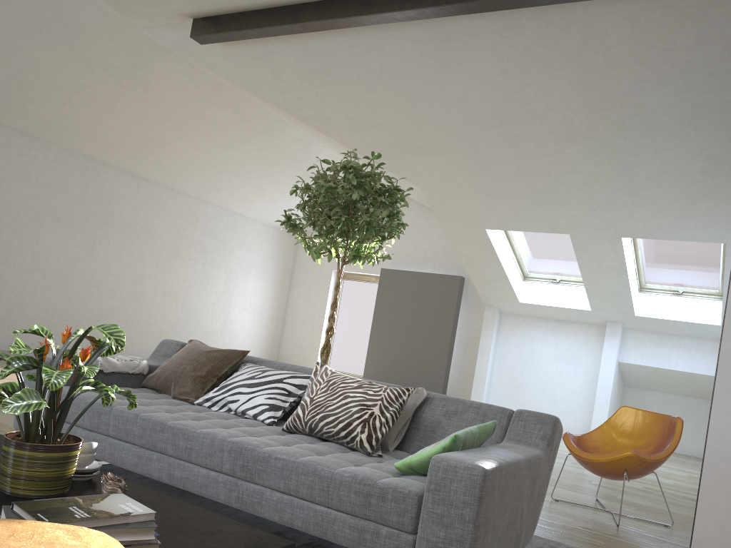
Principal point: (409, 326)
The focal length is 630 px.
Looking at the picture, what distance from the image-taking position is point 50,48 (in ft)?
21.8

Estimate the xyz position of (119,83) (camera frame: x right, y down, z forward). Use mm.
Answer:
(-3379, -2831, 7387)

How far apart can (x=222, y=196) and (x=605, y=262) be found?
21.1 ft

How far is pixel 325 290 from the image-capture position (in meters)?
12.5

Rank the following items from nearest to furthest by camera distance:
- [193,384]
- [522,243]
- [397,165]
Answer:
[193,384] → [397,165] → [522,243]

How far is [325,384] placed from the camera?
9.53 feet

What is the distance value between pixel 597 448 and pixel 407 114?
3797 millimetres

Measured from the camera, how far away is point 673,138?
18.1 ft

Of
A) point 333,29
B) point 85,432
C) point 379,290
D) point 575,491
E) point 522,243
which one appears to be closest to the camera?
point 85,432

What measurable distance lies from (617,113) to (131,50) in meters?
5.15

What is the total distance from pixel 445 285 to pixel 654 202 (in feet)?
16.3

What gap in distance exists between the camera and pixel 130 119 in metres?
8.10

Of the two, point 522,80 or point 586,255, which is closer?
point 522,80

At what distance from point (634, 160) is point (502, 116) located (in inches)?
50.9

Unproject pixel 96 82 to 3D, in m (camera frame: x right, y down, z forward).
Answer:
(-3.61, -2.81, 7.29)

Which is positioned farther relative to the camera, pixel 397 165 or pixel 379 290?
pixel 379 290

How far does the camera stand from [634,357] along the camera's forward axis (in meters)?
8.89

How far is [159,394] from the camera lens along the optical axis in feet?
11.5

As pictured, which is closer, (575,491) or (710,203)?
(575,491)

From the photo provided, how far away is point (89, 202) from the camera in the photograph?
8.89 metres

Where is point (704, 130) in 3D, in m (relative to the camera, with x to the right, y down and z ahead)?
(2.49, -1.65, 5.34)

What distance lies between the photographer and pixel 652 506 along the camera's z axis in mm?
4757

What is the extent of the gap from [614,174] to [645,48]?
1527mm
